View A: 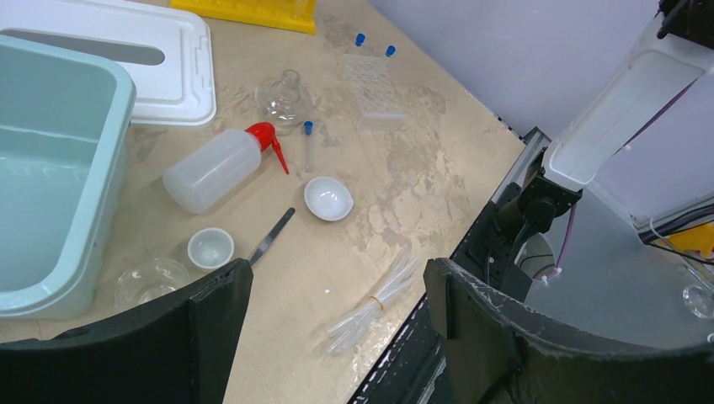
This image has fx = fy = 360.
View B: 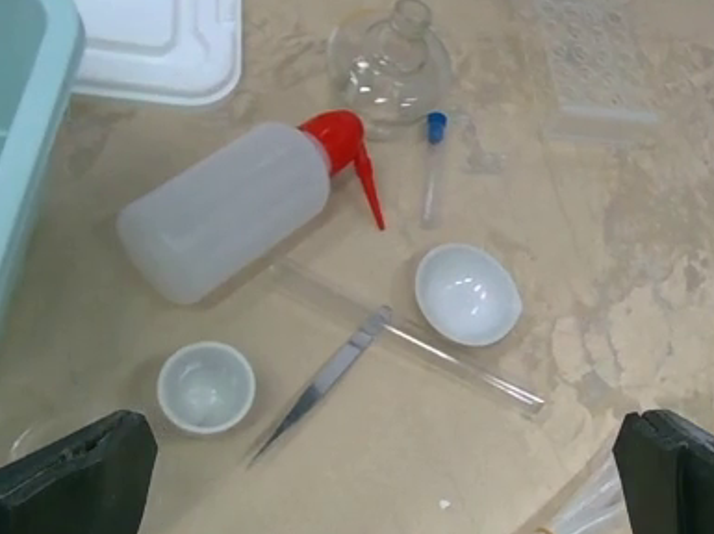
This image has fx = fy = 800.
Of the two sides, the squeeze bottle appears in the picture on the left.
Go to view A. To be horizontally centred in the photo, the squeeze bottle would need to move right.
